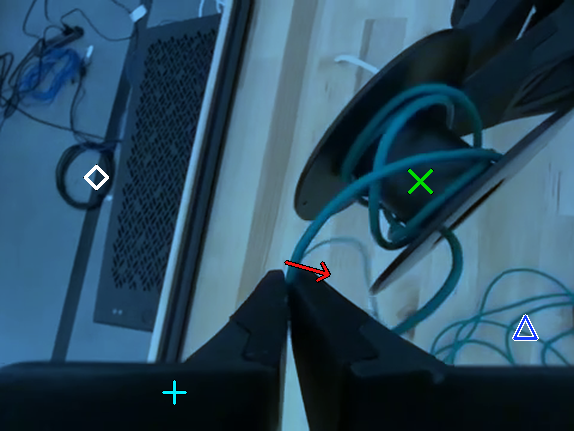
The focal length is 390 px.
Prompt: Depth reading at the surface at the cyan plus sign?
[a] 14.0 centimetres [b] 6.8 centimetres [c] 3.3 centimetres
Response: [c] 3.3 centimetres

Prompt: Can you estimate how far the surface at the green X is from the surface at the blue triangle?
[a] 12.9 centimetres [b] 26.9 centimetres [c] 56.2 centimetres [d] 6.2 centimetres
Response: [b] 26.9 centimetres

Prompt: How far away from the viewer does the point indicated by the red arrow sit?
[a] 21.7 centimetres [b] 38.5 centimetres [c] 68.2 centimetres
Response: [b] 38.5 centimetres

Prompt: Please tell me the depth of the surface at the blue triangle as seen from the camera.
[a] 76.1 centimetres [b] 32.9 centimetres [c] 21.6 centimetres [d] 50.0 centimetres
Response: [b] 32.9 centimetres

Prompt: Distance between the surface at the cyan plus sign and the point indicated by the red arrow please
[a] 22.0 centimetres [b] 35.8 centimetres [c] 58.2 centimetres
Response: [b] 35.8 centimetres

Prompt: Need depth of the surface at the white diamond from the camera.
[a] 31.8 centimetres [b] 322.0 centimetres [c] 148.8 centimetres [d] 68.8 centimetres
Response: [c] 148.8 centimetres

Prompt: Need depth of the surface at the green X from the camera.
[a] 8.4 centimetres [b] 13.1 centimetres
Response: [b] 13.1 centimetres

